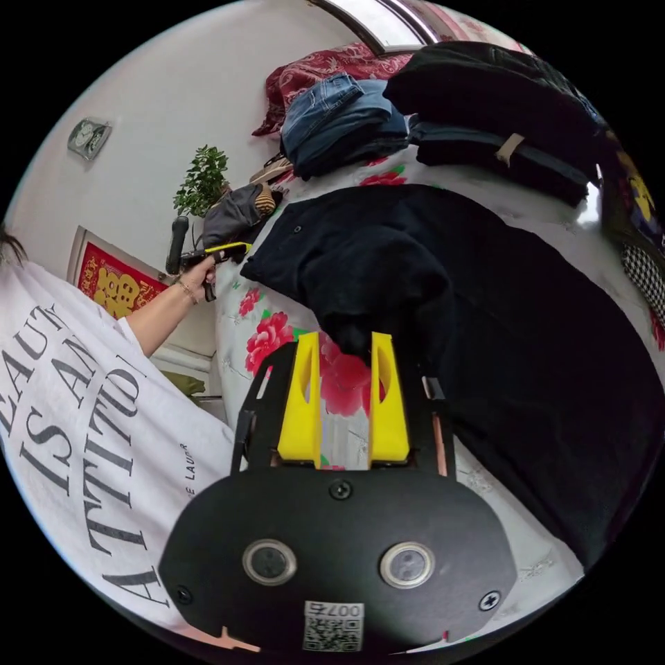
Question: Measure the straight-line distance from the point at <352, 465> to the point at <339, 411>. Measure in millimeters. Roughly is fine.
Answer: 59

Question: If I'm looking through this camera, how far away is the point at <461, 383> in millimeters? Roughly is fine.
Answer: 143

Question: closer one? the point at <339, 411> / the point at <242, 391>
Answer: point at <339, 411>

Question: What is the true 3D distance from the point at <188, 360> to the point at <461, 383> in millimeters? Roughly is fine.
Answer: 1697

Question: How far is the point at <188, 360> from where the picture was taken in millimeters? Roughly is fine.
Answer: 1278

